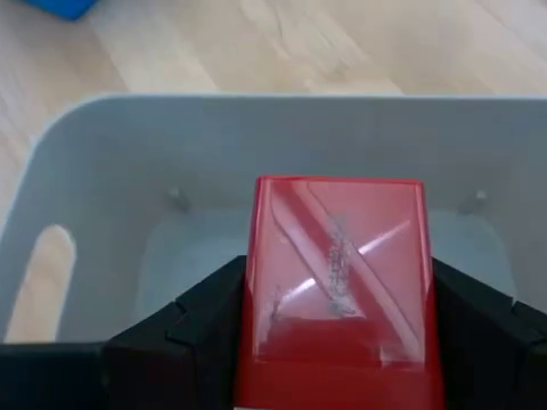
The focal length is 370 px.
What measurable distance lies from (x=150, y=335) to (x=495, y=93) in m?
0.238

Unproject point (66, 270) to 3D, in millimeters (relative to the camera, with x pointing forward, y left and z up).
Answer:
(186, 102, -32)

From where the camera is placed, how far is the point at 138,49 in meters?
0.249

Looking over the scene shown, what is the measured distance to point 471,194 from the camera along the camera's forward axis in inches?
6.58

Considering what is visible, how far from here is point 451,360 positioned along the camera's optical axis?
0.249 ft

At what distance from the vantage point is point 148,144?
14.3 cm

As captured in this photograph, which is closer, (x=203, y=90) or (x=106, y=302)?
(x=106, y=302)

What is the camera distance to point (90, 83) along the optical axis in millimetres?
238

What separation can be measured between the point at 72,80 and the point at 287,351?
237 mm

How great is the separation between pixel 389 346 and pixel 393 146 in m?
0.088

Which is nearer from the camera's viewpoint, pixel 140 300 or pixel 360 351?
pixel 360 351

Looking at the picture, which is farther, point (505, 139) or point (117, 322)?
point (117, 322)

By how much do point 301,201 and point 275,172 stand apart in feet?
0.225

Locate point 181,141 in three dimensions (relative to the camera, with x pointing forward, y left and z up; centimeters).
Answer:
(14.2, 3.5, 2.4)

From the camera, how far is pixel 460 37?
0.782ft

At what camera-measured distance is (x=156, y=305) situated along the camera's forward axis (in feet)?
0.569

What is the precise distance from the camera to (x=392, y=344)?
0.073 metres

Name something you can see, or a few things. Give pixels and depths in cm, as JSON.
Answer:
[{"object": "red block", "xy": [339, 271], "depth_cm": 8.0}]
